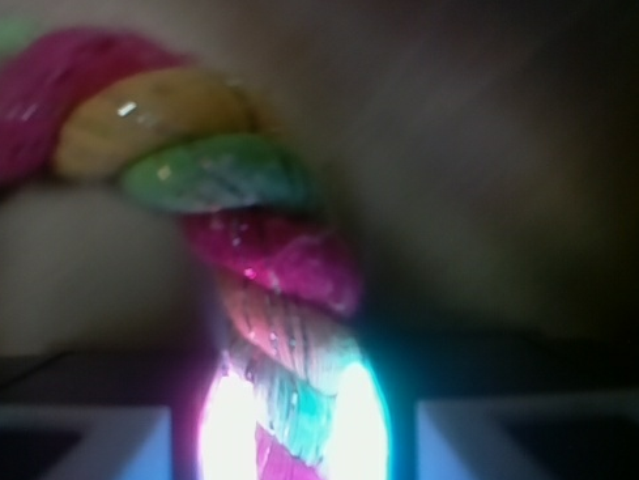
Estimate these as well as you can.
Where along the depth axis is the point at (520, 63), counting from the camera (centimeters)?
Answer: ~7.6 centimeters
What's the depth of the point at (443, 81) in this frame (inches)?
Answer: ~3.0 inches
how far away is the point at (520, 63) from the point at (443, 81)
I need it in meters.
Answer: ~0.014 meters
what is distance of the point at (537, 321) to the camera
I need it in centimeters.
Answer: ~8.0 centimeters
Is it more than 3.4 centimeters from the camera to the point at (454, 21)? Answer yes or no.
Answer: yes
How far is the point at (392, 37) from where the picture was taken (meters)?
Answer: ~0.074 meters
